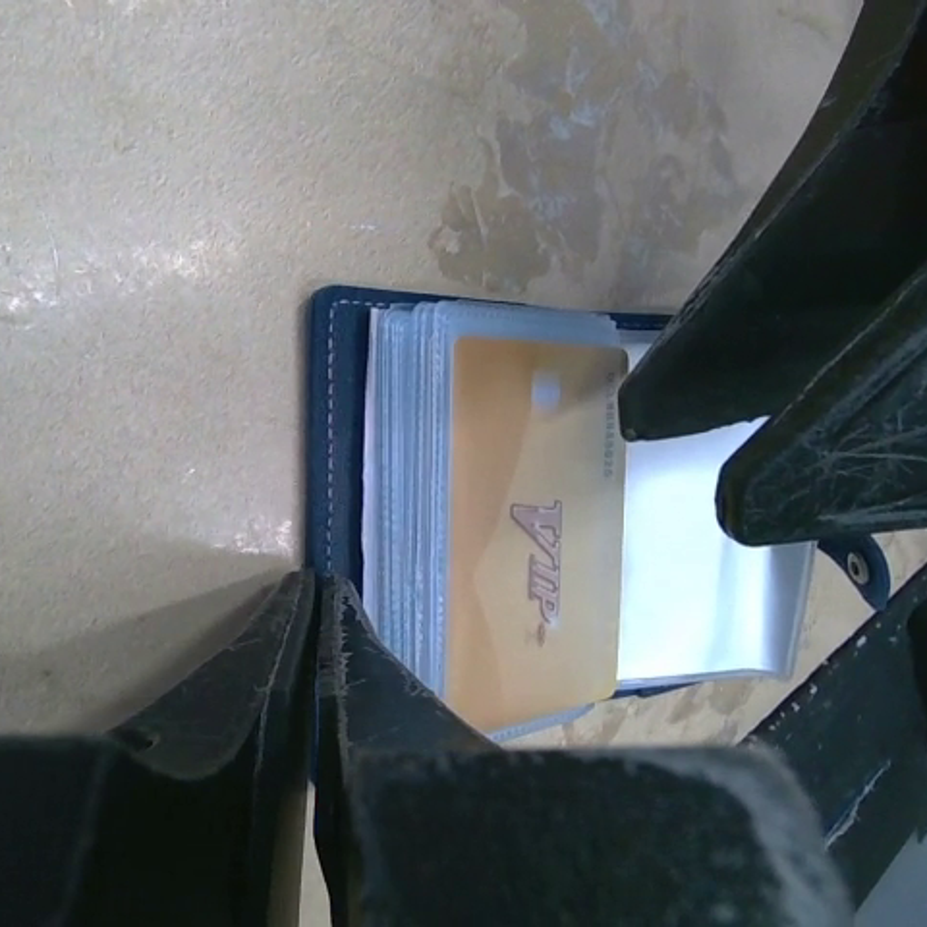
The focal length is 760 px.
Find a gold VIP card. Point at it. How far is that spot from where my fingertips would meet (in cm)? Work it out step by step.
Where the fingertips would meet: pixel (316, 594), depth: about 14.8 cm
Gold VIP card: pixel (535, 472), depth: about 16.4 cm
Forward = object depth - fingertip depth = 16.4 - 14.8 = 1.6 cm
Right of the fingertips: about 4.7 cm
Down from the fingertips: about -2.4 cm
Total distance = sqrt(forward^2 + right^2 + down^2) = sqrt(1.6^2 + 4.7^2 + (-2.4)^2) = 5.5 cm
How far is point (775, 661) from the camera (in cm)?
21.2
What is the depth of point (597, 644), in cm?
17.7
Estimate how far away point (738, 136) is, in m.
0.230
